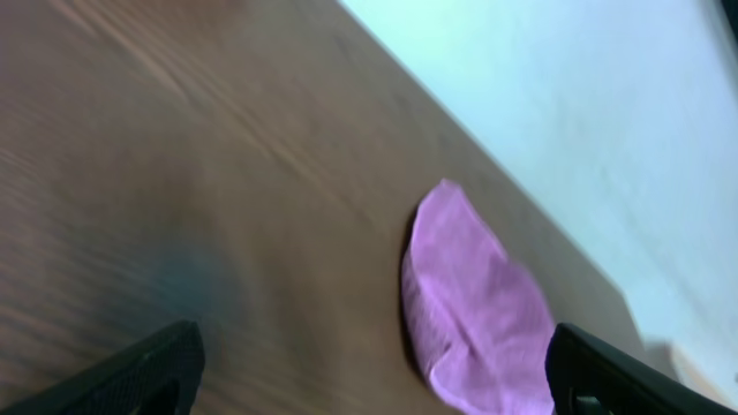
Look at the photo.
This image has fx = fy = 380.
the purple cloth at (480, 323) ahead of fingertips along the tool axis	0.228 metres.
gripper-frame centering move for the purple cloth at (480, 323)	0.114 metres to the right, 0.209 metres down.
